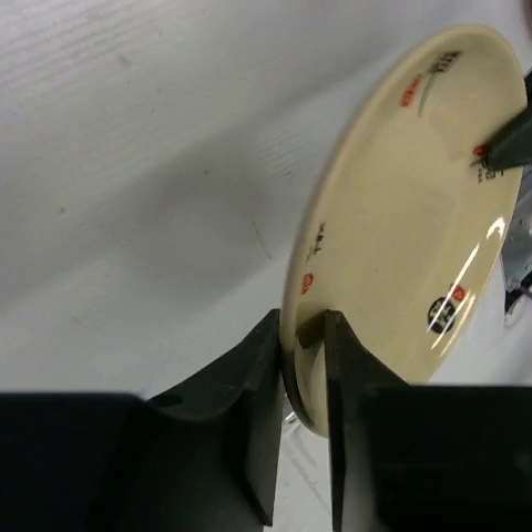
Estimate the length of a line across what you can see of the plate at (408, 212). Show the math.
True size ~ 13.9 cm
Edges: (316, 432), (489, 29)
Apparent size = sqrt((489 - 316)**2 + (432 - 29)**2) = 439 px
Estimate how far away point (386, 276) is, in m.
0.181
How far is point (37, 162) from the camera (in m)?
0.194
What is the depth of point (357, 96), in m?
0.293
